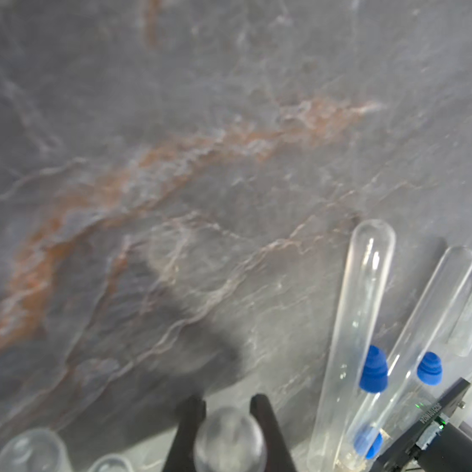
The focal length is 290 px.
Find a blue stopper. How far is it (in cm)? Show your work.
Position in the image: (374, 375)
Endpoints: (371, 392), (381, 350)
Span in pixels = √((381 − 371)² + (392 − 350)²) = 43 px
Actual span ≈ 2.0 cm
Distance = focal length × actual span ÷ span in pixels = 290 × 2.0 ÷ 43 = 13.5 cm
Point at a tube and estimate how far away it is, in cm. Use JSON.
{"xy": [371, 249], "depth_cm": 10.6}
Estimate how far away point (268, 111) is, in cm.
6.4
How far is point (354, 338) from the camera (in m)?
0.129
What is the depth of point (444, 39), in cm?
8.5
